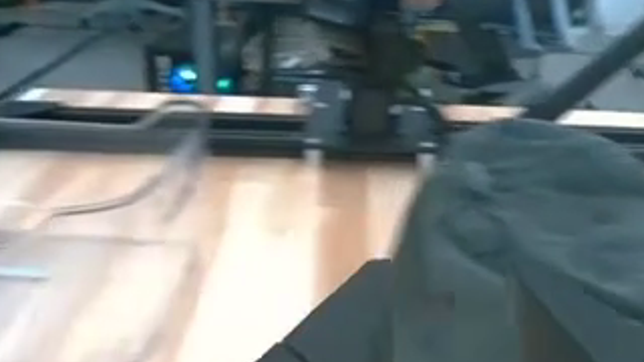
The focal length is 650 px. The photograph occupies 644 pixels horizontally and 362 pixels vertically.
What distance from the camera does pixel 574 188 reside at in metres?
0.318

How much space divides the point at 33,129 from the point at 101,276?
277mm

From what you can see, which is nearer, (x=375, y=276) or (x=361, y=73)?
(x=375, y=276)

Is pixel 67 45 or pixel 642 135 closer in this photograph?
pixel 642 135

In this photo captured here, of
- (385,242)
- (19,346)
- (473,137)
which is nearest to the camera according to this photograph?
(473,137)

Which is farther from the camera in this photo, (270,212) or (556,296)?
(270,212)

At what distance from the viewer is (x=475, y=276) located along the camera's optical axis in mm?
276

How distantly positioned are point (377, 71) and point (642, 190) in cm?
33.3

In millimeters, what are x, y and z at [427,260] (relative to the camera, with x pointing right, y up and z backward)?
(48, -36, -289)

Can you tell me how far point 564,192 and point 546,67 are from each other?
3.227 meters

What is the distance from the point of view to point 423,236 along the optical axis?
0.965 feet

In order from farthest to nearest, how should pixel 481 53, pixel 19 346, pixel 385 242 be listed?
pixel 481 53 > pixel 385 242 > pixel 19 346

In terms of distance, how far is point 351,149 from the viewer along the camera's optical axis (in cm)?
62.7

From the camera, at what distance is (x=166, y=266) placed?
466 mm

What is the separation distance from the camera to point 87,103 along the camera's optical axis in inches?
30.82

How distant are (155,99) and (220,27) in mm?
1328

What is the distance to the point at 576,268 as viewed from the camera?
28.1 cm

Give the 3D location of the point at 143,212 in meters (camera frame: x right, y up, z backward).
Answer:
(-0.140, -0.025, -0.539)

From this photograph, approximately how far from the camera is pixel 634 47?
1.896 feet

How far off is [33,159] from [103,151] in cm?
6.1

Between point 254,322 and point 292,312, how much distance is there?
2.5 cm

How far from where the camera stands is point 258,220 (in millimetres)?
530

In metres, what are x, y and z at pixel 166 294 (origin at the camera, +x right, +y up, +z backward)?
(-0.099, -0.074, -0.435)
